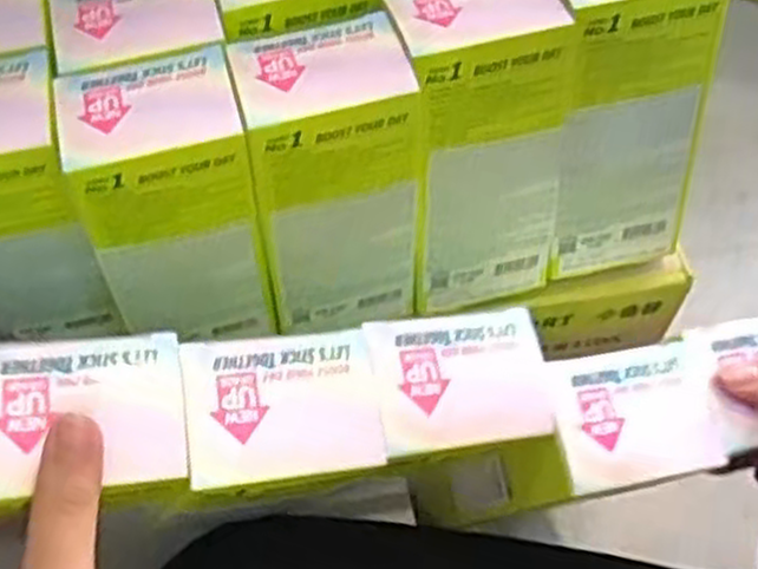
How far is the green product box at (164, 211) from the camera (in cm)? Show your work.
Endpoints: (136, 63), (192, 340)
True size: about 12.9 cm
Size in the image = sqrt((192 - 136)^2 + (340 - 63)^2) = 283 px
Focal length: about 920 px
Depth = focal length * true size / size in the image = 920 * 12.9 / 283 = 41.9 cm
